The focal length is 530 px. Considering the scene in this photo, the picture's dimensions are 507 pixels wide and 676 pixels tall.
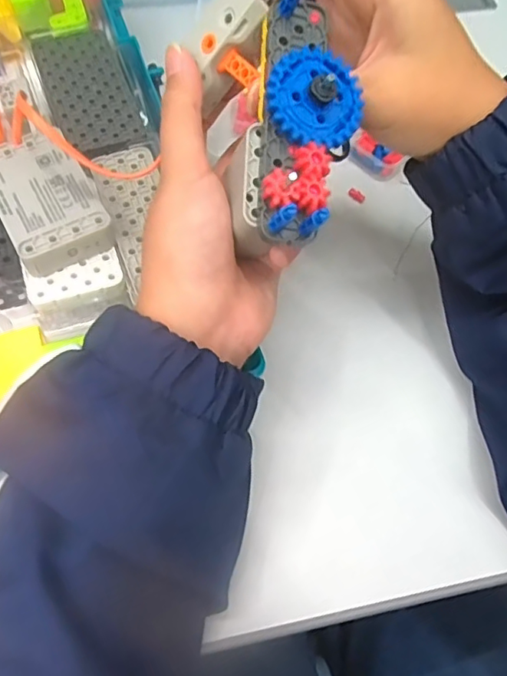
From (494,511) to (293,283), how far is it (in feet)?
0.581

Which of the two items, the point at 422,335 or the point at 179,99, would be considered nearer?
the point at 179,99

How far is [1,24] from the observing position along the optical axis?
37.5 cm

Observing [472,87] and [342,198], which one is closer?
[472,87]

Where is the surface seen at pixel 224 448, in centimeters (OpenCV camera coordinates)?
(-1.2, 4.6, 21.8)

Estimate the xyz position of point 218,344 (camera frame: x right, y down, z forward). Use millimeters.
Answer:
(-15, 3, 230)

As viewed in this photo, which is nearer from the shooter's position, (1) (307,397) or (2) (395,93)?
(2) (395,93)

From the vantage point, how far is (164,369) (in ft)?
0.687

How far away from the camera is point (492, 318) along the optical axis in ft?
0.928

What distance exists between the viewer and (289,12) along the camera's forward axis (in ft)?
0.731

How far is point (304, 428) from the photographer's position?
0.310m

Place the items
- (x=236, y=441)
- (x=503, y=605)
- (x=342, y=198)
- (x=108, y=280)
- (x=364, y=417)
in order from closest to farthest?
(x=236, y=441) < (x=108, y=280) < (x=364, y=417) < (x=342, y=198) < (x=503, y=605)

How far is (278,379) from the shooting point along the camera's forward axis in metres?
0.319

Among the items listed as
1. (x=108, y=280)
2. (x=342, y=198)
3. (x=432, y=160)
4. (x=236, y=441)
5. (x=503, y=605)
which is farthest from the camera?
(x=503, y=605)

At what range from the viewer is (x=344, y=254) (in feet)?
1.195

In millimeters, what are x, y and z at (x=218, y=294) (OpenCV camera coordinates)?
(-15, -18, 226)

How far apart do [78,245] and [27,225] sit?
0.027m

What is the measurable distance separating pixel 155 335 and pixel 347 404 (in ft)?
0.488

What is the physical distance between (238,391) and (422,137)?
14.0 cm

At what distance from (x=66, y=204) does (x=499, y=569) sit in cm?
29.9

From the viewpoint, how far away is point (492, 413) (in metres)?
0.298

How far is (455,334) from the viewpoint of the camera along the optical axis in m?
0.314

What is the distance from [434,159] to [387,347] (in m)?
0.118
